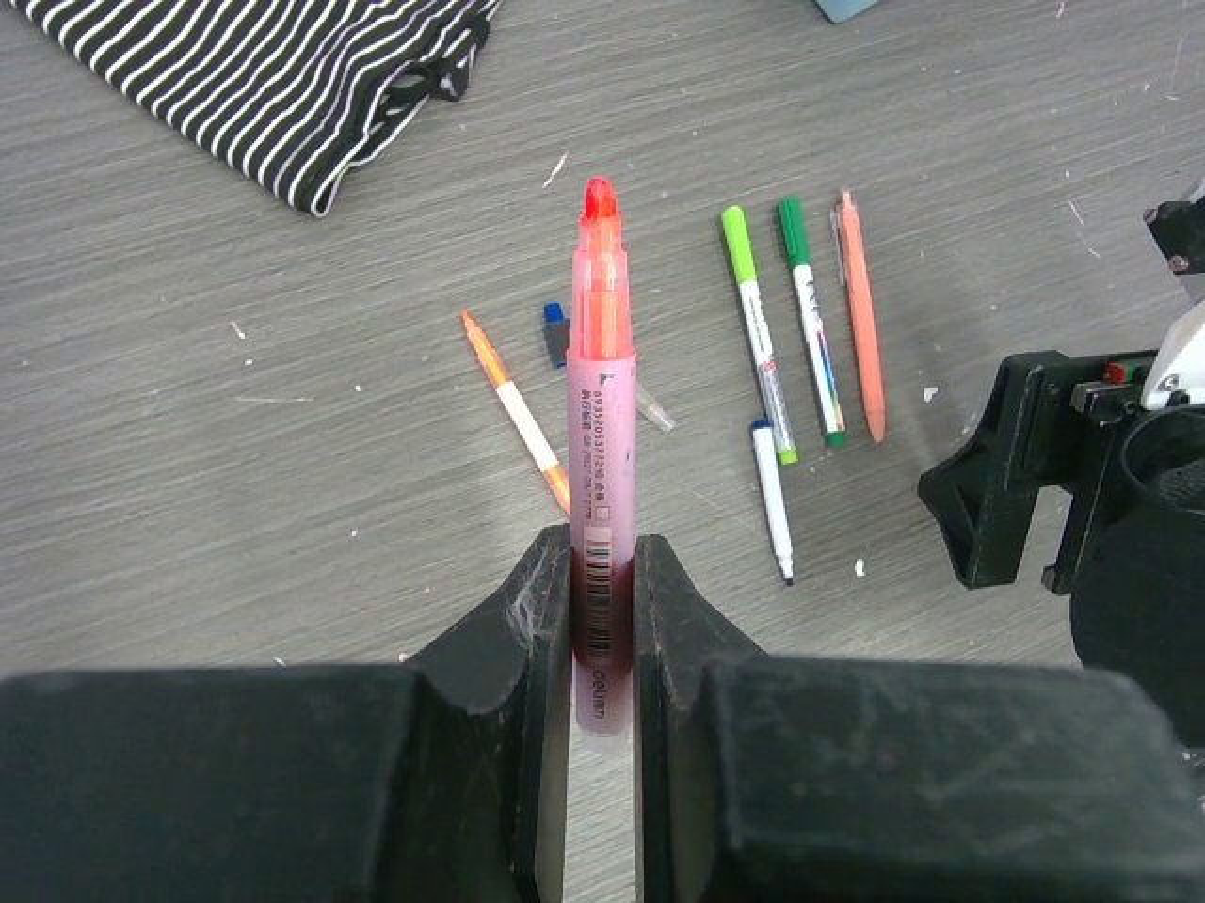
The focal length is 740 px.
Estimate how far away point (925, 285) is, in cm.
41.8
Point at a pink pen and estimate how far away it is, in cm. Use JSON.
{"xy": [599, 362], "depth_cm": 11.1}
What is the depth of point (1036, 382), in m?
0.26
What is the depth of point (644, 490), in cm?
38.2
